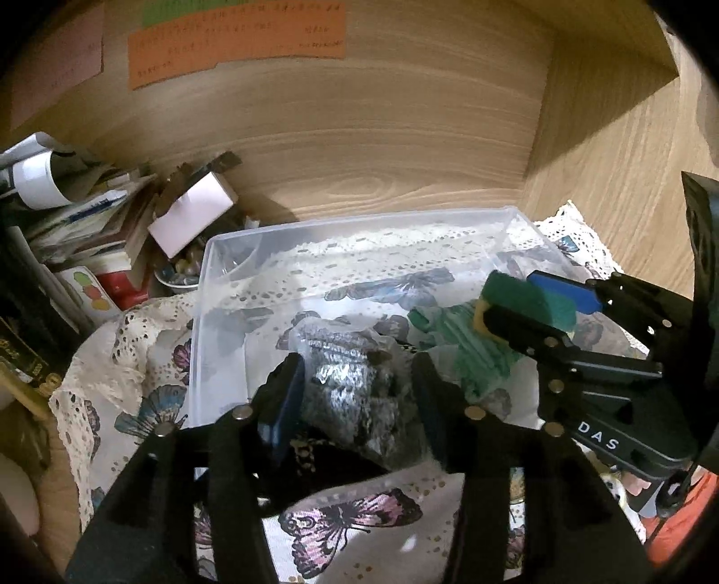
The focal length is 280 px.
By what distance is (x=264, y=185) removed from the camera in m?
0.26

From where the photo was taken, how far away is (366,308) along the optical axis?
8.83 inches

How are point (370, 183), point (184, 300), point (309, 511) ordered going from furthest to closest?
point (370, 183) > point (184, 300) > point (309, 511)

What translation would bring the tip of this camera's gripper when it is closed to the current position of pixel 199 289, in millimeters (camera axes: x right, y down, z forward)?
(-85, -35, 1)

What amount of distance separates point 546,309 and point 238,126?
285mm

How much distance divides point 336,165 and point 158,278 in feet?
0.69

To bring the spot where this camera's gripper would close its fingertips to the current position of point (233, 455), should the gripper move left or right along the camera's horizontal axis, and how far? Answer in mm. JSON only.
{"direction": "left", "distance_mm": 33}

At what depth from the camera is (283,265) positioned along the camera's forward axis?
9.52 inches

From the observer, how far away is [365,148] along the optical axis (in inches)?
10.70

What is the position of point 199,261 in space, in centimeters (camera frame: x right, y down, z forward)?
(-12.8, -2.3, 19.5)

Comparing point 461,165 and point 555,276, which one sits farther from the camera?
point 461,165

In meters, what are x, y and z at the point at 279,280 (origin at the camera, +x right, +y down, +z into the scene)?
(-0.069, -0.009, 0.234)

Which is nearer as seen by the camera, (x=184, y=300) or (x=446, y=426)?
(x=446, y=426)

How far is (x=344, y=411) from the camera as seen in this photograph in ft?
0.31

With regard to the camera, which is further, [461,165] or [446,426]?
[461,165]

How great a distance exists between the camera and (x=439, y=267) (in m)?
0.27

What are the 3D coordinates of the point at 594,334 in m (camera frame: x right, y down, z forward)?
(0.250, 0.047, 0.210)

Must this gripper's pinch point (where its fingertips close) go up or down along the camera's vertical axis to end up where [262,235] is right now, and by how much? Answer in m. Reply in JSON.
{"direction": "up", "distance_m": 0.071}

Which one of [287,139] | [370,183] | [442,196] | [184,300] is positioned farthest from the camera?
[442,196]

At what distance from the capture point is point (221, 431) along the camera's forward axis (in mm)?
67

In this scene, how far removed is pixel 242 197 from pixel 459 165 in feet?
0.90

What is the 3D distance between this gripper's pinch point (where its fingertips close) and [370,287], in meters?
0.12

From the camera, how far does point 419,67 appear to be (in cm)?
21.8

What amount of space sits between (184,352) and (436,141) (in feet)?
1.12

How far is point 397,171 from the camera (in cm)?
30.5

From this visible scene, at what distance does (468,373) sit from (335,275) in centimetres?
14.2

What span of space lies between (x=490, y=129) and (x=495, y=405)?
1.103 feet
